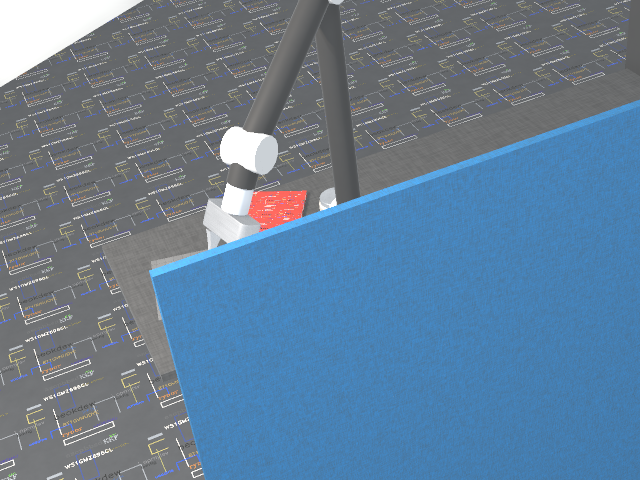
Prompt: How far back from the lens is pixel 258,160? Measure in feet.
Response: 6.3ft

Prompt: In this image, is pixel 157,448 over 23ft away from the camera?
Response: no

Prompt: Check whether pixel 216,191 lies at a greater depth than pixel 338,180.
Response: yes

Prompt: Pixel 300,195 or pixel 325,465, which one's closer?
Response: pixel 325,465

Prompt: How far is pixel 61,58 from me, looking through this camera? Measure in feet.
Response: 16.8ft

